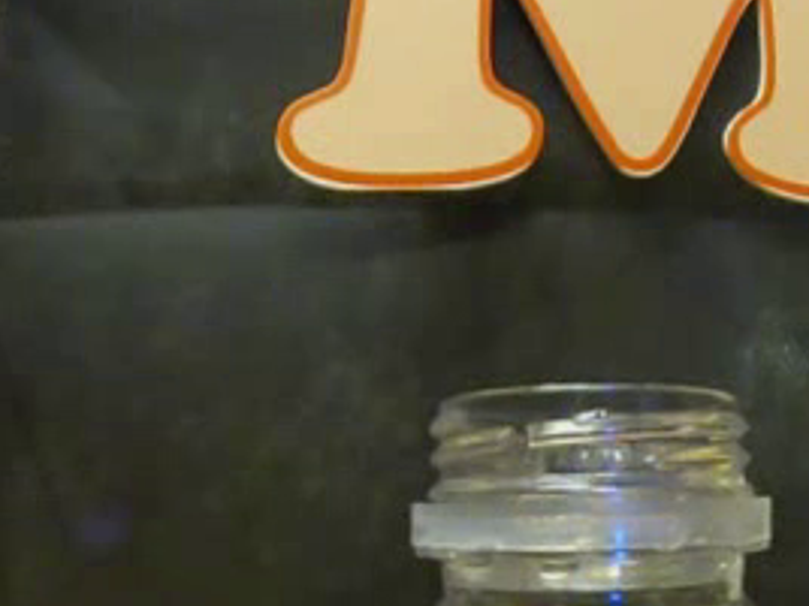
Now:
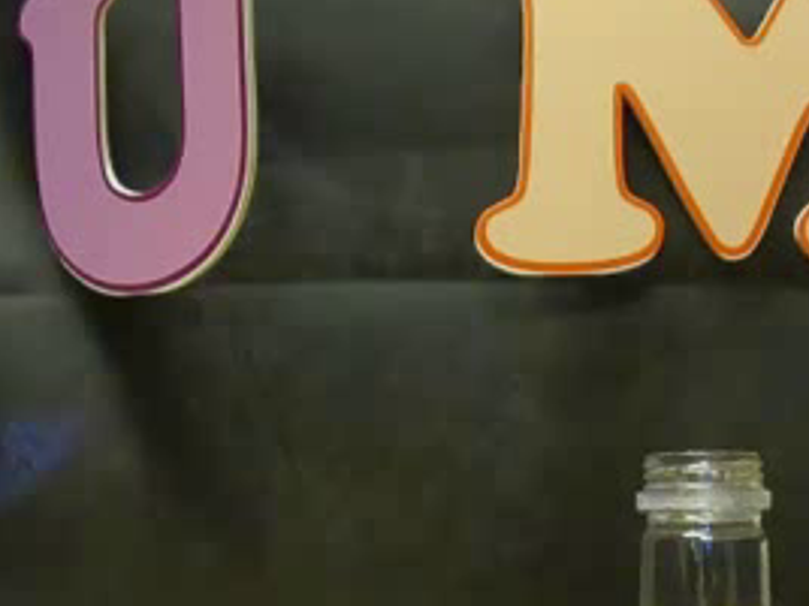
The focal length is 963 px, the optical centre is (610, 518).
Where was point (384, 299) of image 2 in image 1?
[161, 235]
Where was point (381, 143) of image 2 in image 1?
[172, 33]
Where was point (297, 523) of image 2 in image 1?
[39, 536]
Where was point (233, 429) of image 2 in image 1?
out of view
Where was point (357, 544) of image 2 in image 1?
[113, 565]
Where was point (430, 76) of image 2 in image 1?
out of view
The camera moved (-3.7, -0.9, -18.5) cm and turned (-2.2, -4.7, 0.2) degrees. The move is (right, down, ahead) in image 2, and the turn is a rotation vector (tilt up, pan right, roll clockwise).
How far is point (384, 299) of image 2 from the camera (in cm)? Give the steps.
In image 1: (161, 235)
Lens distortion: too large to triangulate
Estimated depth ≈ 61.0 cm
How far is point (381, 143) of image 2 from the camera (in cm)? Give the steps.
In image 1: (172, 33)
Lens distortion: too large to triangulate
Estimated depth ≈ 58.9 cm
